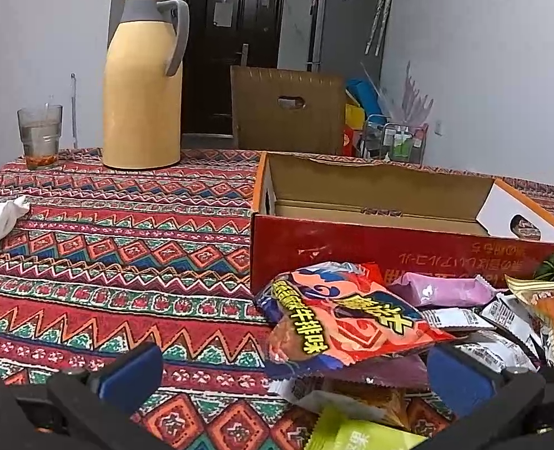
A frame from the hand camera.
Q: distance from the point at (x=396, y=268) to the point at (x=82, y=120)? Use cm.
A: Estimated: 287.9 cm.
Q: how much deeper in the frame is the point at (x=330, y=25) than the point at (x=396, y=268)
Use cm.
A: About 260.3 cm further away.
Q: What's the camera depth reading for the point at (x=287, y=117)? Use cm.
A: The point at (x=287, y=117) sits about 131.7 cm away.
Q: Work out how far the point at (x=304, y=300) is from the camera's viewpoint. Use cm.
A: Roughly 22.1 cm.
